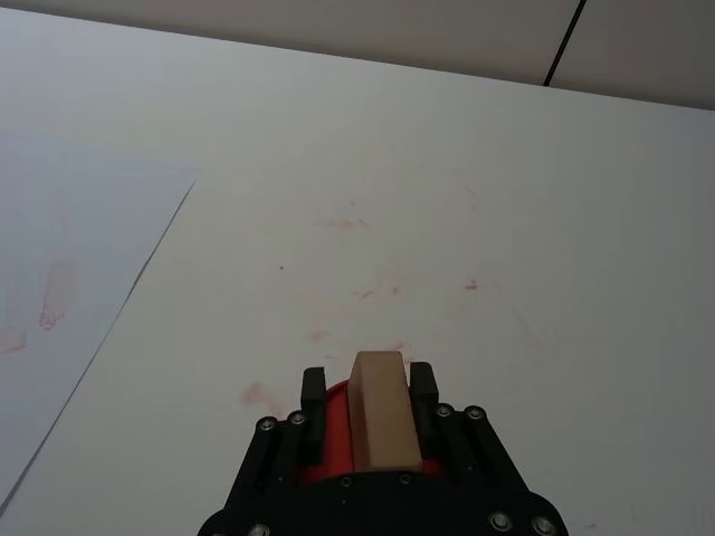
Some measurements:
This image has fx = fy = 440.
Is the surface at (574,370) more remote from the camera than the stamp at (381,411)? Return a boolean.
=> True
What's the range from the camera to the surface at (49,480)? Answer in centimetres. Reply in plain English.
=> Measured from the camera, the surface at (49,480) is 18.2 centimetres away.
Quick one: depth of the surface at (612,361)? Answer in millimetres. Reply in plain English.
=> Relative to the camera, the surface at (612,361) sits at a depth of 230 millimetres.
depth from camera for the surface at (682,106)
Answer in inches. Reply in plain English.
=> In camera coordinates, the surface at (682,106) has a depth of 14.5 inches.
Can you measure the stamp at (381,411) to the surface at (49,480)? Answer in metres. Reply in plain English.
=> The actual distance between the stamp at (381,411) and the surface at (49,480) is close to 0.147 metres.
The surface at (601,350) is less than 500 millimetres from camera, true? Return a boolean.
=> True
